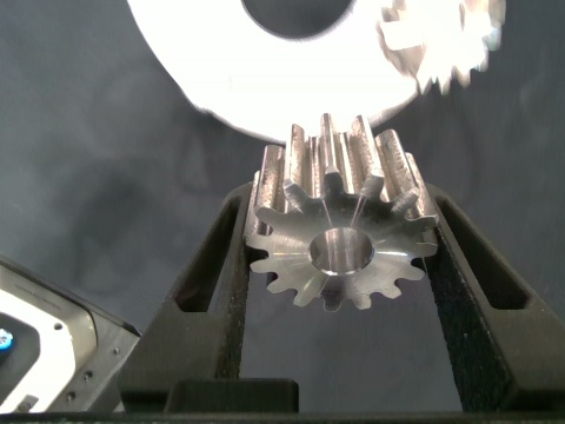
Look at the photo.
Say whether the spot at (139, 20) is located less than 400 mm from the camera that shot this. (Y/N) Y.
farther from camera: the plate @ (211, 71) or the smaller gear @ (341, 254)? The plate.
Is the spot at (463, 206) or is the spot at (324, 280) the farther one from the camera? The spot at (463, 206).
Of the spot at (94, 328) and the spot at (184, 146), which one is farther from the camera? The spot at (94, 328).
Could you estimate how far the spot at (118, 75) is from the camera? 186 mm.
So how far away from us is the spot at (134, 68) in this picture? 184 mm.
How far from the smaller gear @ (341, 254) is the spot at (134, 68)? 142 mm.
